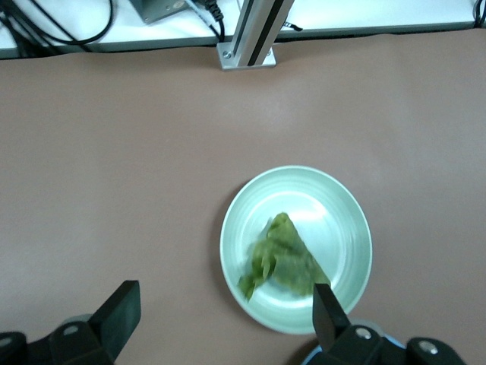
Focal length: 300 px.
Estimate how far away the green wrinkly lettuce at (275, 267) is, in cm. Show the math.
Actual span: about 9.4 cm
Edge pixels: (241, 290), (306, 248)
Apparent span = sqrt((306 - 241)^2 + (290 - 248)^2) = 77 px
Distance from the camera = focal length * actual span / apparent span = 300 * 9.4 / 77 = 36.6 cm
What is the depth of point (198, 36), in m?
0.40
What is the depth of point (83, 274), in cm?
31.6
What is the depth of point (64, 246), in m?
0.32
